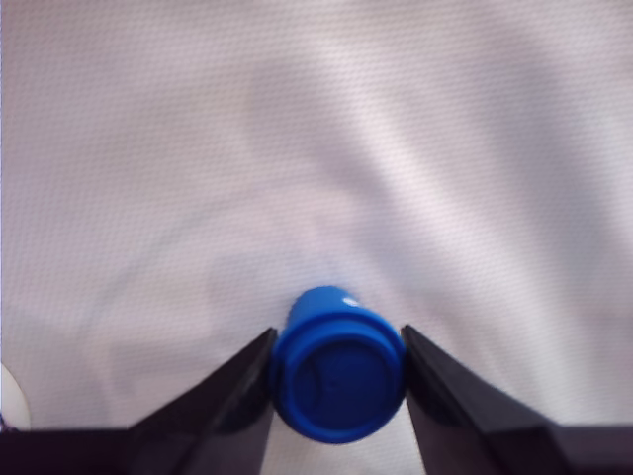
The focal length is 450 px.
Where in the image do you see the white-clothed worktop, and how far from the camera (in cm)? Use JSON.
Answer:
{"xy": [316, 149], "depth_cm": 14.1}

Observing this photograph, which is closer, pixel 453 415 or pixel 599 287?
pixel 453 415

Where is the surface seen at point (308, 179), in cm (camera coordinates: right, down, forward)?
(-0.4, -1.8, 14.3)

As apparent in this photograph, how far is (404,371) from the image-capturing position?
4.40 inches

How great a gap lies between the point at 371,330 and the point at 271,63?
0.083 metres

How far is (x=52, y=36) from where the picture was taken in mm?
125

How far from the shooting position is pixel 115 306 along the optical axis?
145 millimetres

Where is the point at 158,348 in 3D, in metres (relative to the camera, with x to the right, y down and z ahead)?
(-0.054, 0.038, 0.150)

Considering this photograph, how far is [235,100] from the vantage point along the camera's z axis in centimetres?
13.5

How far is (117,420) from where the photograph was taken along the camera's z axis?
0.505 ft

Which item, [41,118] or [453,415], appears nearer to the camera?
[453,415]

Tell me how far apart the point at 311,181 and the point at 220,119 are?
3.4cm

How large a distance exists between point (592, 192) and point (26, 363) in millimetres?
197

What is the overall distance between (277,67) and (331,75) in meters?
0.017

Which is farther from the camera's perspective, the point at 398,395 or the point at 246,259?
the point at 246,259

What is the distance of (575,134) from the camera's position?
14.9cm

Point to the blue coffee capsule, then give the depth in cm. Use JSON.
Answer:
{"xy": [337, 381], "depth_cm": 10.7}

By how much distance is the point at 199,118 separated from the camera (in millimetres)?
135

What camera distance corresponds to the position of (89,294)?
5.63 inches
